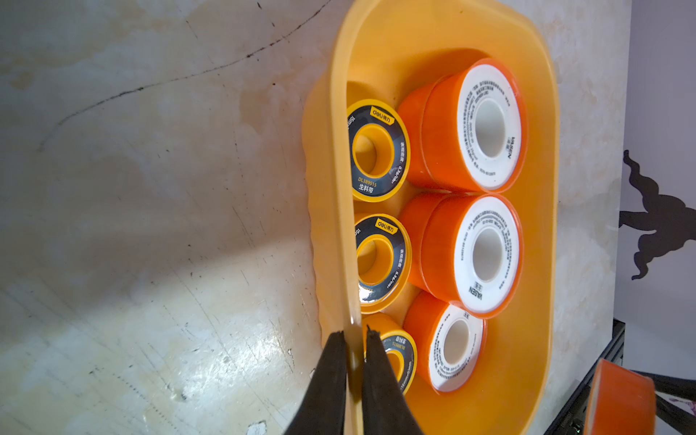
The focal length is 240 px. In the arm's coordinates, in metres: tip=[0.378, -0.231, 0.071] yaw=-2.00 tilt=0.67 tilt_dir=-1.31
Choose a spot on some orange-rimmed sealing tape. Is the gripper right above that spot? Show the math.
Orange-rimmed sealing tape: pixel (397, 340)
Spot straight below the gripper: (301, 296)
Error right in the image: about 0.056 m
Error up in the image: about -0.033 m
Image right, in the arm's axes = (cos(yaw), sin(yaw)) = (cos(-2.00), sin(-2.00)) = (-0.416, -0.909)
Image up, in the arm's axes = (-sin(yaw), cos(yaw)) = (0.909, -0.416)
Move = error right * image right + error up * image up = 0.056 * (-0.416, -0.909) + (-0.033) * (0.909, -0.416) = (-0.053, -0.037) m
Target = tip + move = (0.378, -0.231) + (-0.053, -0.037) = (0.325, -0.268) m
Length of the move = sqrt((-0.053)^2 + (-0.037)^2) = 0.065 m
Lined up (within 0.02 m)? 0.065 >= 0.02, so no
